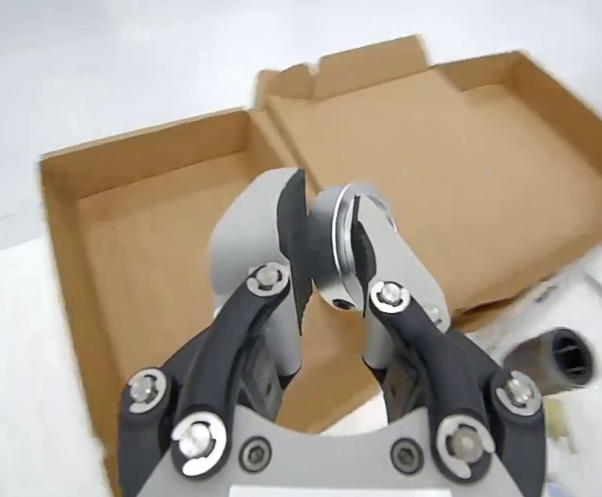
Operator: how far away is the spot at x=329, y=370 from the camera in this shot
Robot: 13.4 in
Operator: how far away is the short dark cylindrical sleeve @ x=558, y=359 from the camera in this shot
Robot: 12.3 in
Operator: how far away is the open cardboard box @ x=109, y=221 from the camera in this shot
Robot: 15.3 in
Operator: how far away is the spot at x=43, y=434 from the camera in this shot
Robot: 11.7 in
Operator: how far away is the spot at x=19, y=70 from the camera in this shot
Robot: 55.3 in
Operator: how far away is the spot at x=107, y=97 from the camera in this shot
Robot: 54.7 in
